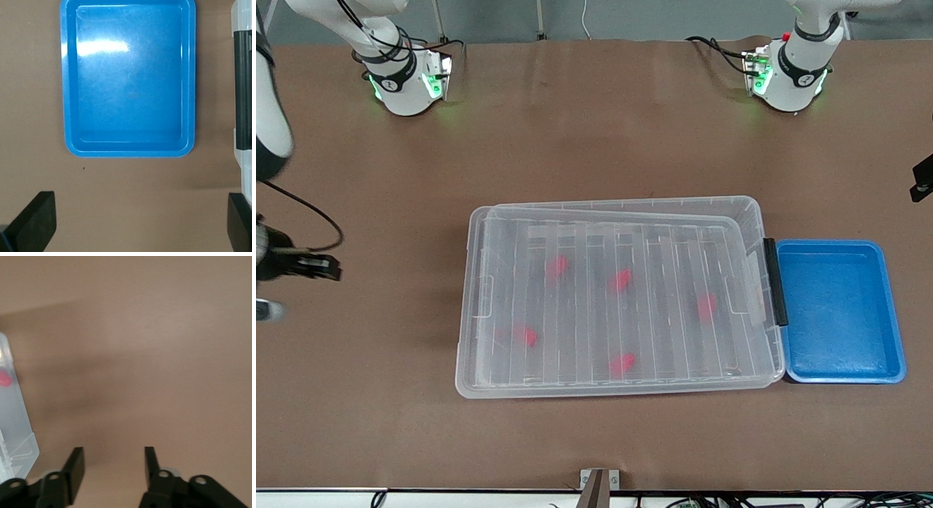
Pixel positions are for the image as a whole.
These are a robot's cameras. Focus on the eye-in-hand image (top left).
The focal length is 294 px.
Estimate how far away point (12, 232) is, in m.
0.115
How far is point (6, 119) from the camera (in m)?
0.617
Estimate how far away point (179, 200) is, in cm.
64.1
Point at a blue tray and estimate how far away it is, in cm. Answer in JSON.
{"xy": [128, 73], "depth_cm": 60.6}
